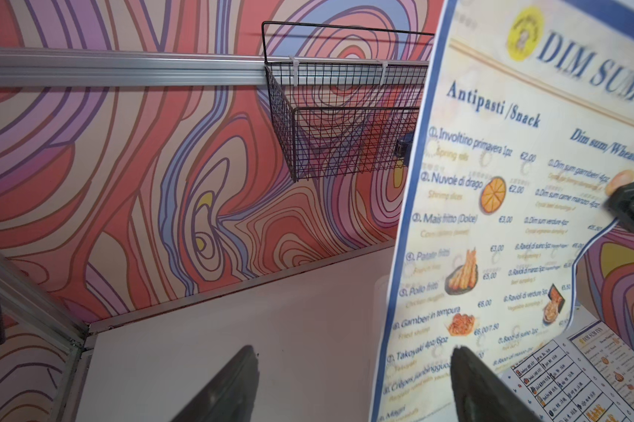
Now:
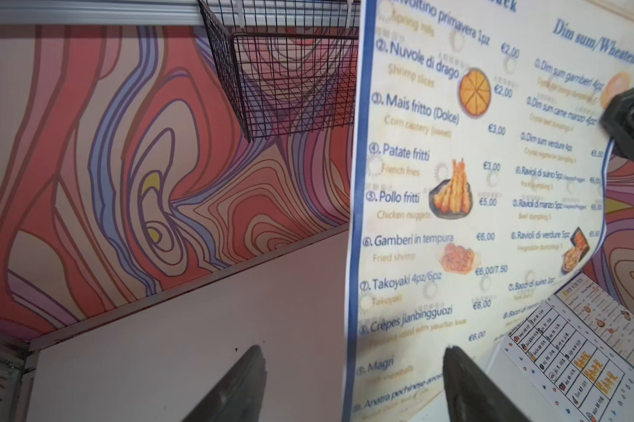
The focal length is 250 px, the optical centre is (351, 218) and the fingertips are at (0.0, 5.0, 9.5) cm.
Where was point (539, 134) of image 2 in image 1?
[541, 216]
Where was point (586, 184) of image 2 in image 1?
[567, 248]
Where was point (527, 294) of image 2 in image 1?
[513, 344]
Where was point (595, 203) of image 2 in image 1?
[567, 262]
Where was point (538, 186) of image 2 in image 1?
[530, 256]
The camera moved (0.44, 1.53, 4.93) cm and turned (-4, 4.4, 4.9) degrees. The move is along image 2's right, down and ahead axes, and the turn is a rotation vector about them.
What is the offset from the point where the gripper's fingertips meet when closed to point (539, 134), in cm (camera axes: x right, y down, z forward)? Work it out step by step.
Same point in image 1: (541, 216)
Lens distortion: small, but non-square pixels can throw off triangulation
Depth: about 14.6 cm
Right of the camera: about 11.0 cm
Down from the camera: about -4.6 cm
From the fingertips = (right, down, depth) - fingertips = (11.0, -4.6, 14.6) - (0.0, 5.0, 9.5) = (11.0, -9.6, 5.1) cm
Would the fingertips close on that exact spot? no
